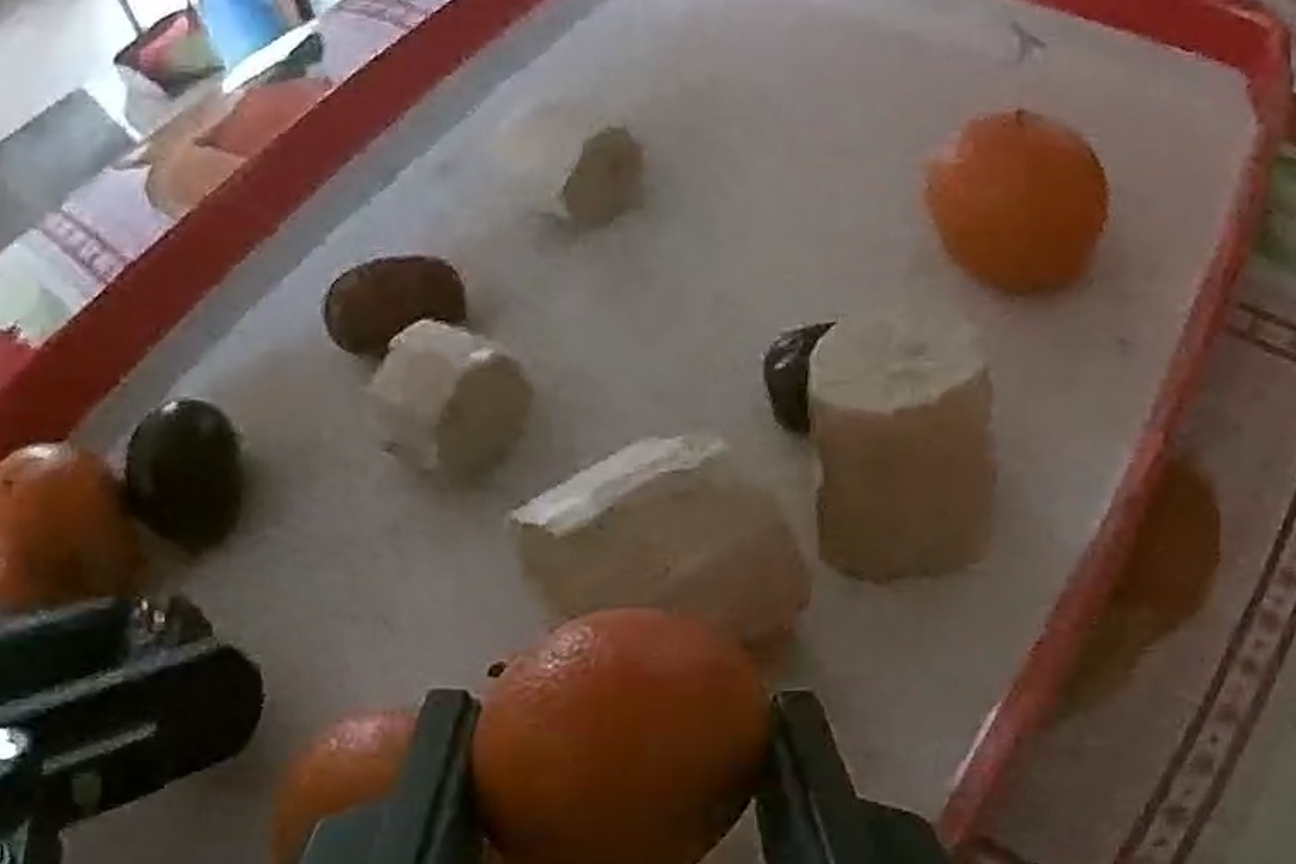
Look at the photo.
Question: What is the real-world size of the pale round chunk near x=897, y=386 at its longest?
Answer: ~41 millimeters

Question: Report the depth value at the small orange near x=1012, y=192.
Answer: ~178 millimeters

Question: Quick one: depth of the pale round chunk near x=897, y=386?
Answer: ~145 millimeters

